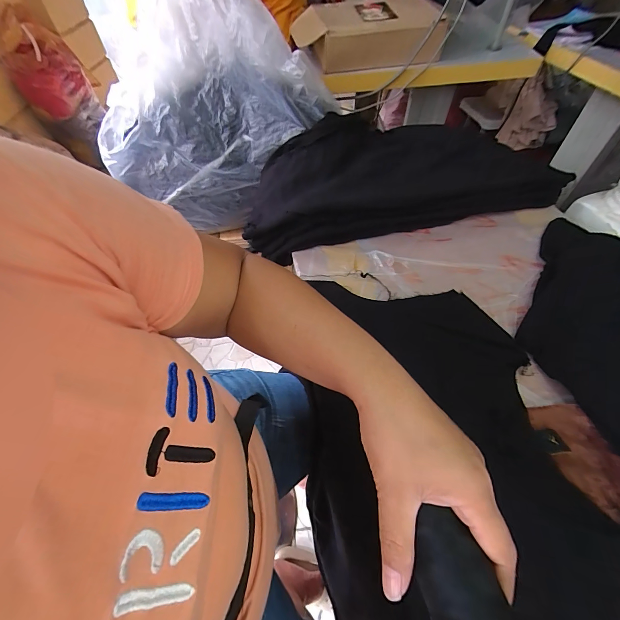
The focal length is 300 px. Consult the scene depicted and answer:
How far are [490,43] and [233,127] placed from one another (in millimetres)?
629

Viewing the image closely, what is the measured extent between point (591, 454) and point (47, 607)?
456mm

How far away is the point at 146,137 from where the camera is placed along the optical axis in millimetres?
647

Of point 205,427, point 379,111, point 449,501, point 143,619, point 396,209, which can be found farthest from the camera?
point 379,111

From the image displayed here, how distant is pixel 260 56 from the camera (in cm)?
58.7

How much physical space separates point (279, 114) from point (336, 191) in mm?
271

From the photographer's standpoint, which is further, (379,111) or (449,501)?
(379,111)

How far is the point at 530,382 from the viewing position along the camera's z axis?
376 millimetres

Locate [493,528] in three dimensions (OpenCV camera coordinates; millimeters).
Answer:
(100, 119, 166)

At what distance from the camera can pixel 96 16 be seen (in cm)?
170.0

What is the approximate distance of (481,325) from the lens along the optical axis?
0.415 meters

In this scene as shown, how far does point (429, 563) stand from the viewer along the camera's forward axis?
0.166 metres

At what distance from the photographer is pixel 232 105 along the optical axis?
2.139 feet

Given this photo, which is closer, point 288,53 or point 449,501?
point 449,501

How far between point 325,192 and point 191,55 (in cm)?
42.2

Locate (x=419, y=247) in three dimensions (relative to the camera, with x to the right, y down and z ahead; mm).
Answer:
(186, -105, 517)

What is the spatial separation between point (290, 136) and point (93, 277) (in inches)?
24.82

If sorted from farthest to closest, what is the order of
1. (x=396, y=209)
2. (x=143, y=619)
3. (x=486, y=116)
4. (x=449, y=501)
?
1. (x=486, y=116)
2. (x=396, y=209)
3. (x=449, y=501)
4. (x=143, y=619)

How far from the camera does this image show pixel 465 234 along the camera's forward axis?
1.743 ft

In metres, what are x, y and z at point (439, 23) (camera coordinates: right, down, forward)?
(0.264, -0.585, 0.621)

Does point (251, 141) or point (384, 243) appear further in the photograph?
point (251, 141)

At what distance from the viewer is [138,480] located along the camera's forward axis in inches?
5.93

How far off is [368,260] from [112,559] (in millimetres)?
447
